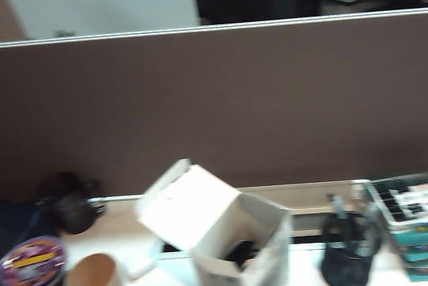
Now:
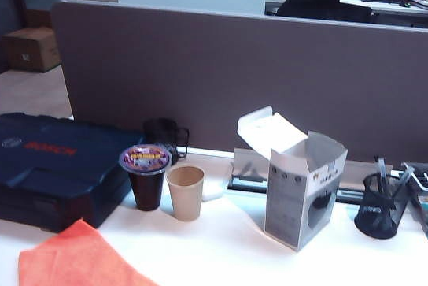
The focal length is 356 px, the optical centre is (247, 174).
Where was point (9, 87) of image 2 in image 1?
out of view
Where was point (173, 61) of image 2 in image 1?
[49, 109]
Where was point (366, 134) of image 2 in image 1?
[318, 149]
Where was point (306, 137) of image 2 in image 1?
[239, 193]
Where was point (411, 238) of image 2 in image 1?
[388, 280]
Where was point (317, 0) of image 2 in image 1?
out of view
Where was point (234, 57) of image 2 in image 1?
[127, 91]
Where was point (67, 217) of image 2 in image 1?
out of view
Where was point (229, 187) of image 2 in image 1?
[163, 248]
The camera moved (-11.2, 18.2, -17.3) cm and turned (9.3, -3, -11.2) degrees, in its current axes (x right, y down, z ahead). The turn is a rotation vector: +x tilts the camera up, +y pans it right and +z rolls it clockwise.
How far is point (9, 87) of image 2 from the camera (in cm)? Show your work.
Match in image 1: out of view, so can't triangulate
Estimated depth ≈ 324.9 cm
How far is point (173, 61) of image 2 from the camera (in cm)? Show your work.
Match in image 1: (49, 109)
Lens distortion: small
Corrected for the turn = (49, 109) rotated by (-9.3, 3, 11.2) degrees = (87, 135)
Shift in x = 87 − 173 = -86 px
Pixels from centre = 87 − 247 = -160 px
Depth = (focal length × move right − pixels from centre × move ahead) ÷ shift = (356 × (-11.2) − (-160) × (-17.3)) ÷ (-86) = (-3987.2 − 2768) ÷ (-86) = -6755.2 ÷ (-86) = 78.5 cm
